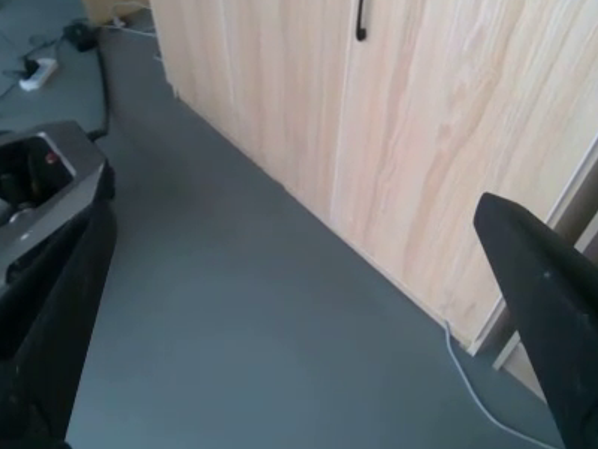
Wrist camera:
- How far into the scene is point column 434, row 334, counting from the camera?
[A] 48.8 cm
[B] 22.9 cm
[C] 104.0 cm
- [C] 104.0 cm
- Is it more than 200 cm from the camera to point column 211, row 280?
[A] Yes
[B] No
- [B] No
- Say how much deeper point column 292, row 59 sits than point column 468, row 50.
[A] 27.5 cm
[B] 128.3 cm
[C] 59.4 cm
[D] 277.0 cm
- [A] 27.5 cm
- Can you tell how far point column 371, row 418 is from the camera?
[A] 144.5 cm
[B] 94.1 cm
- [B] 94.1 cm
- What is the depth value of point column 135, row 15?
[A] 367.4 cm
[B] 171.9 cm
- [B] 171.9 cm
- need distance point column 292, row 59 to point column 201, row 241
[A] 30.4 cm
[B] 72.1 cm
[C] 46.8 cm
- [C] 46.8 cm
